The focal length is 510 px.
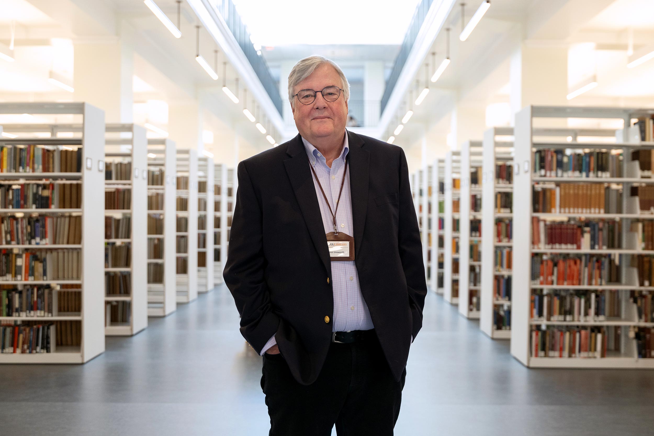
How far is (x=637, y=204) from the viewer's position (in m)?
4.76

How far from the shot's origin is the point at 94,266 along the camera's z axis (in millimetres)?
5082

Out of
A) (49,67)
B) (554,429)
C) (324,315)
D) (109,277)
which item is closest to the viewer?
(324,315)

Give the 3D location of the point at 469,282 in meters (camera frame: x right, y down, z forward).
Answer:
(2.06, 0.93, 7.43)

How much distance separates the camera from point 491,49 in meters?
9.20

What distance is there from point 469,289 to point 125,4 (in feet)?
21.1

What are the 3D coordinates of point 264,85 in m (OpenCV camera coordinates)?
(-1.83, -3.89, 15.09)

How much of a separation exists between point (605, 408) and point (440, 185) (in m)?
6.15

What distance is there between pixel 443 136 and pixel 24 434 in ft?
51.7

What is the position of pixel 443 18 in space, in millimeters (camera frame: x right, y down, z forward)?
(1775, -3043, 7844)

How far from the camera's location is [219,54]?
385 inches

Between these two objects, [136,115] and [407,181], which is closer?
[407,181]

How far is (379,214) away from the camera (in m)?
1.68

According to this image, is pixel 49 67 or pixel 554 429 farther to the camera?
pixel 49 67

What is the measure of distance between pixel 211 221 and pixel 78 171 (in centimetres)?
511

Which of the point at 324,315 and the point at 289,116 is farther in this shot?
the point at 289,116

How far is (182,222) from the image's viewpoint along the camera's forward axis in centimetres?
877

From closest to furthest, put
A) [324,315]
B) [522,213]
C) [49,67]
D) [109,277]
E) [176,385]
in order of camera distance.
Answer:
[324,315] → [176,385] → [522,213] → [109,277] → [49,67]

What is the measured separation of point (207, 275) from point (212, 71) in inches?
155

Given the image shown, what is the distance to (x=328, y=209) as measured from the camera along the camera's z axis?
170 cm

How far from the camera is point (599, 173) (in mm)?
4883

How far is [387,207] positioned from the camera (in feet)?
5.57

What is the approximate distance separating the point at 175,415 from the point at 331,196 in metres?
2.56
